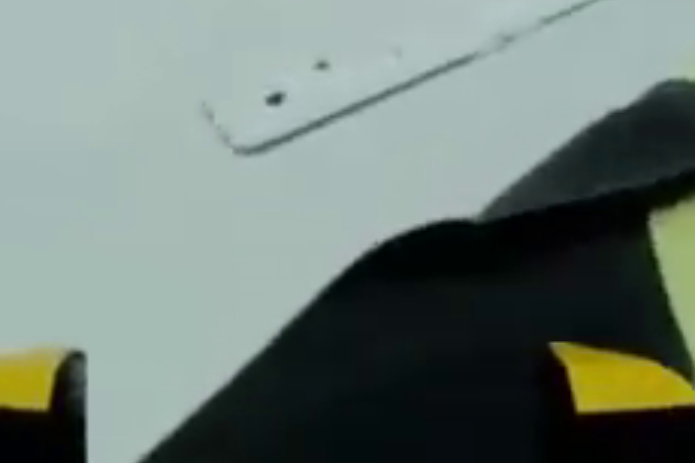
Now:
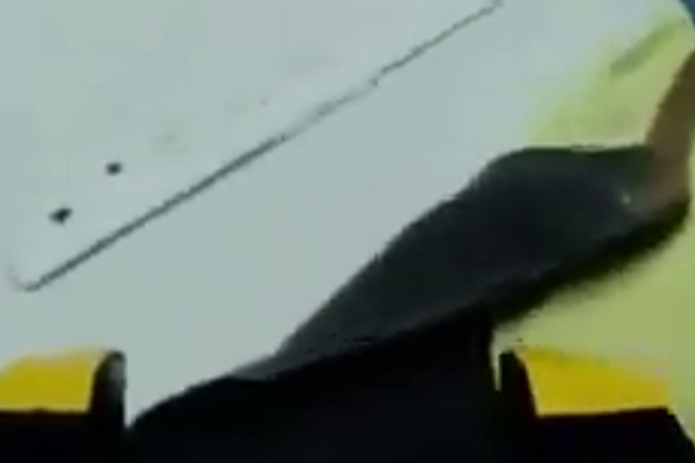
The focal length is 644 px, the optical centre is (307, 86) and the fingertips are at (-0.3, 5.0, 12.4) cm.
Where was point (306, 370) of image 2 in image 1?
[510, 222]
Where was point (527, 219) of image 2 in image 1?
[685, 123]
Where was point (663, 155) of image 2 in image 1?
out of view
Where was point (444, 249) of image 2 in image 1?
[620, 139]
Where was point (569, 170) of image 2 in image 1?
out of view
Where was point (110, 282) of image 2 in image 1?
[322, 155]
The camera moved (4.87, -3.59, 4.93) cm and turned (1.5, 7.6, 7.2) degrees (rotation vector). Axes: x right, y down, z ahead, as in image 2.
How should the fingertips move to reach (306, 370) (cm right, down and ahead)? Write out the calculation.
In image 1: (510, 222)
Lens distortion: too large to triangulate
Depth ≈ 17.1 cm
Right of the camera ≈ 0.0 cm
Down from the camera ≈ 8.1 cm
Offset = (right, down, depth) − fingertips = (0.0, 8.1, 17.1) − (-0.3, 5.0, 12.4) = (0.3, 3.1, 4.7) cm
Would closing now pinch that exact spot? no
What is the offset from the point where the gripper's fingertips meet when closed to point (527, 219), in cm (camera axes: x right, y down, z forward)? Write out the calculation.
In image 1: (685, 123)
Lens distortion: large, but it mostly cancels out here
With the camera's turn undone = (685, 123) rotated by (-1.5, -7.6, -7.2) degrees = (581, 97)
Parallax in y = 97 − 219 = -122 px
Pixels from centre = 97 − 86 = 11 px
Depth = (focal length × move down − pixels from centre × move ahead) ÷ parallax = (644 × (-3.59) − 11 × 4.93) ÷ (-122) = (-2311.96 − 54.23) ÷ (-122) = -2366.19 ÷ (-122) = 19.4 cm
Right of the camera ≈ 7.0 cm
Down from the camera ≈ 4.2 cm
Offset = (right, down, depth) − fingertips = (7.0, 4.2, 19.4) − (-0.3, 5.0, 12.4) = (7.3, -0.8, 7.0) cm
Would closing now pinch that exact spot? no
